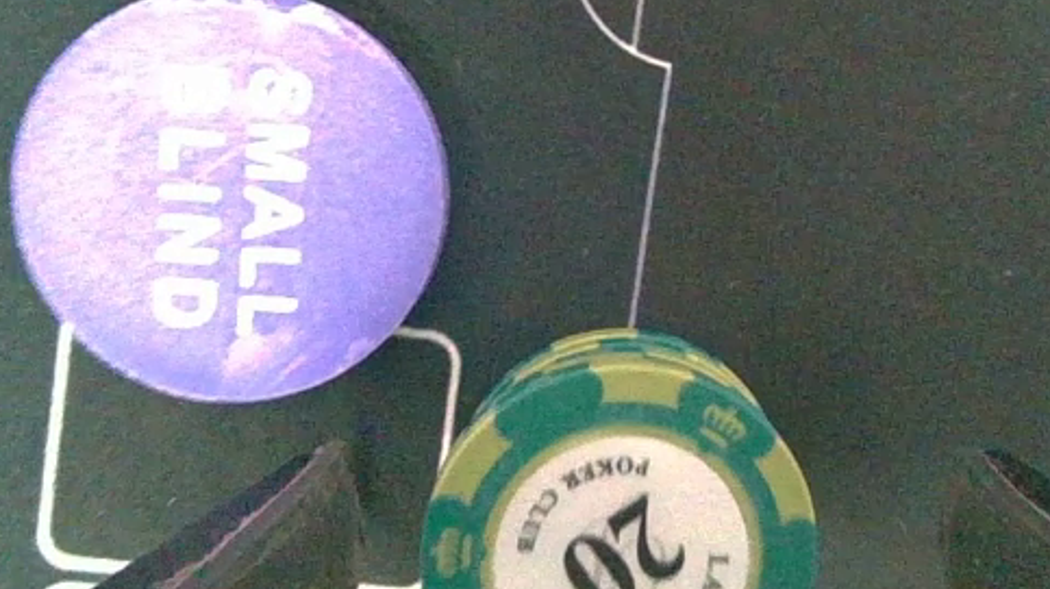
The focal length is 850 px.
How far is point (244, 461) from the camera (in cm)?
10.0
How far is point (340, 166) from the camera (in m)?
0.09
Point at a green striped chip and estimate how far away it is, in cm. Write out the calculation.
Position in the image: (620, 555)
Opposite edges: (425, 537), (816, 537)
Apparent span = 816 − 425 = 391 px
Physical span ≈ 3.9 cm
Distance = focal length × physical span ÷ apparent span = 850 × 3.9 ÷ 391 = 8.5 cm
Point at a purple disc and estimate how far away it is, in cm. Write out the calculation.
Position in the image: (229, 179)
Opposite edges: (11, 193), (446, 193)
Apparent span = 446 − 11 = 435 px
Physical span ≈ 4.7 cm
Distance = focal length × physical span ÷ apparent span = 850 × 4.7 ÷ 435 = 9.2 cm
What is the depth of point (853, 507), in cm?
10.7
